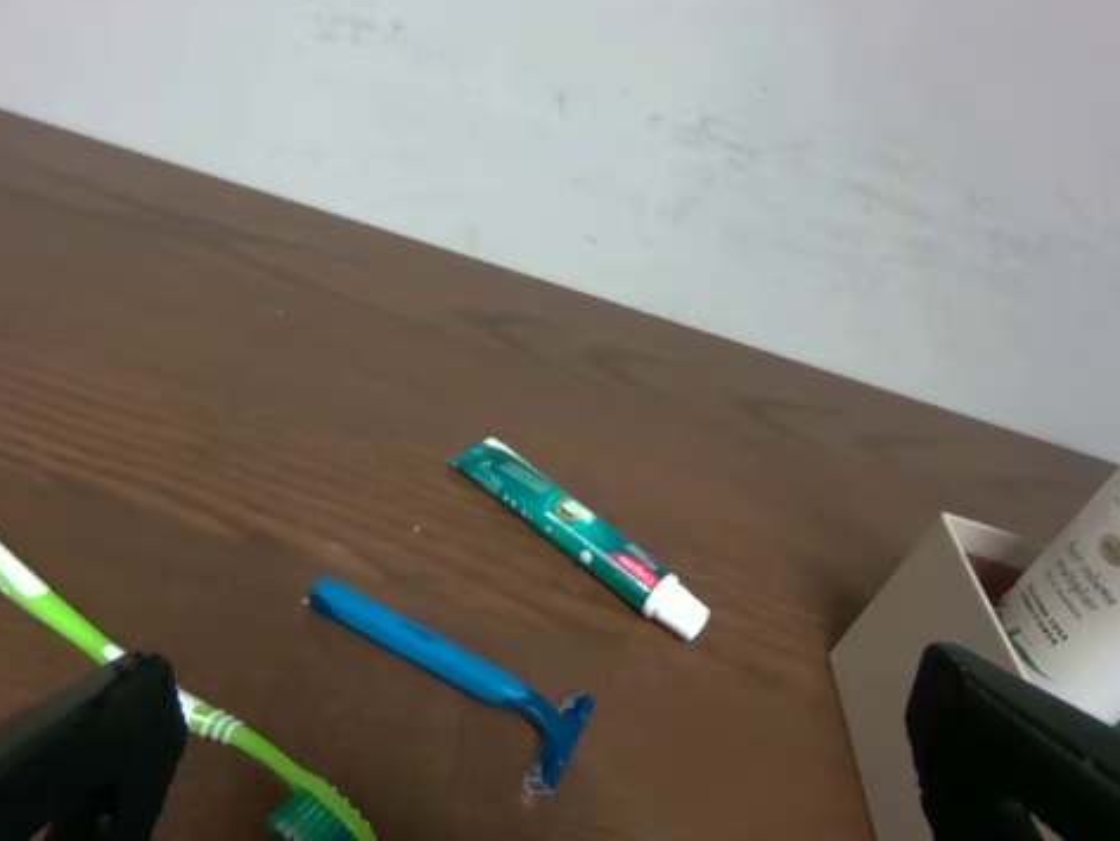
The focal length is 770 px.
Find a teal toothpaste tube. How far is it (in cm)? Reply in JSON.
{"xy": [607, 555], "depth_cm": 34.2}
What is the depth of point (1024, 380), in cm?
61.7
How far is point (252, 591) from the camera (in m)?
0.293
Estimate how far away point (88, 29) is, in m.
0.545
